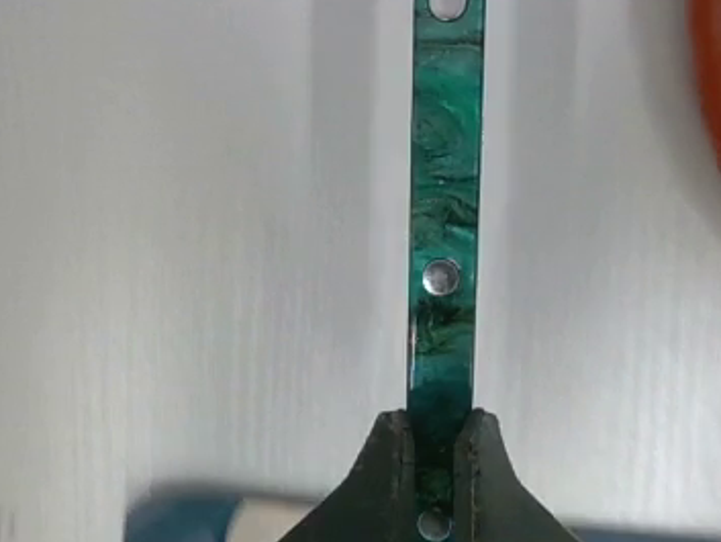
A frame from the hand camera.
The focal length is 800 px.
Operator: Distance, the green-handled utensil near (444, 209) to point (293, 489)?
A. 0.067m
B. 0.041m
C. 0.108m
D. 0.025m
Robot: C
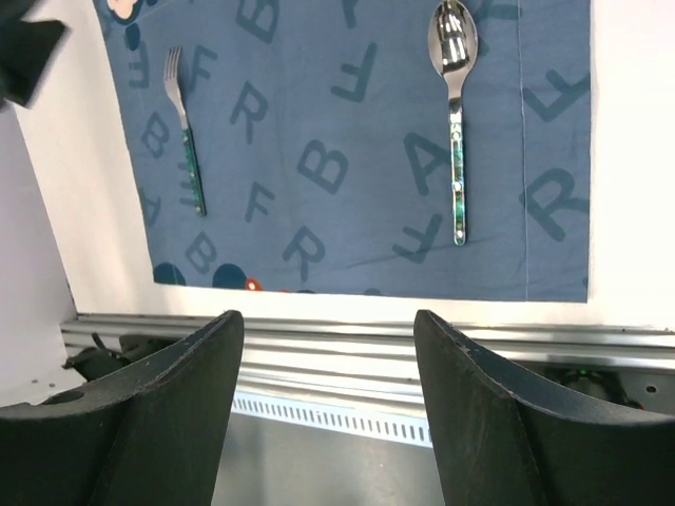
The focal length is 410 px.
Operator: Distance, the aluminium rail near (369, 337) to the fork near (185, 132)?
A. 0.680m
B. 0.095m
C. 0.353m
D. 0.183m
Robot: C
